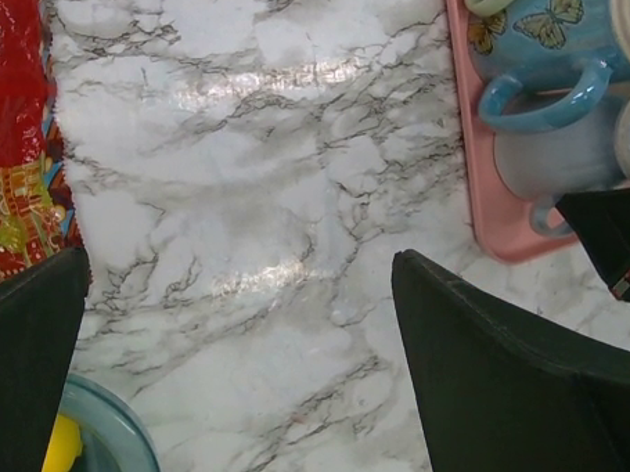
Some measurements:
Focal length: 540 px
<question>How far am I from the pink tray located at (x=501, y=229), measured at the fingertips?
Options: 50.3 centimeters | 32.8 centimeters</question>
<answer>32.8 centimeters</answer>
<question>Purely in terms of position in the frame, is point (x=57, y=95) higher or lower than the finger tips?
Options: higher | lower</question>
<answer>higher</answer>
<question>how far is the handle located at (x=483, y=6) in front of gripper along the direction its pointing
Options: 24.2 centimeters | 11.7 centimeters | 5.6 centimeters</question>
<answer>24.2 centimeters</answer>
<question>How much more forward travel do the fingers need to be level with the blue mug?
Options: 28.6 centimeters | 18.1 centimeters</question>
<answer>18.1 centimeters</answer>
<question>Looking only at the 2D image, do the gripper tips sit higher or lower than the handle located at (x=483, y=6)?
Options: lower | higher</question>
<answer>lower</answer>
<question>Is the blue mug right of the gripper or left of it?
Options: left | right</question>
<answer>right</answer>
